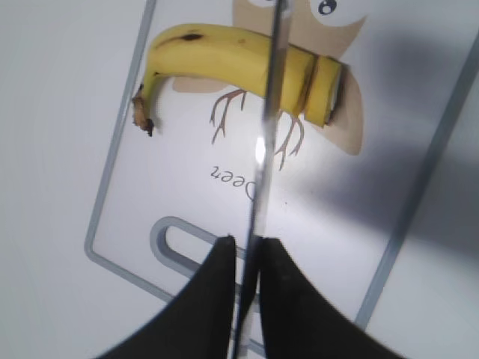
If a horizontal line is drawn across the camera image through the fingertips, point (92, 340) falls below it.
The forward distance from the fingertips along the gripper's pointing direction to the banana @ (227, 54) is 14 centimeters.
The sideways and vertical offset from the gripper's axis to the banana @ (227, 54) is 1 centimeter left and 6 centimeters up.
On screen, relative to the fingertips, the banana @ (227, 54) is higher.
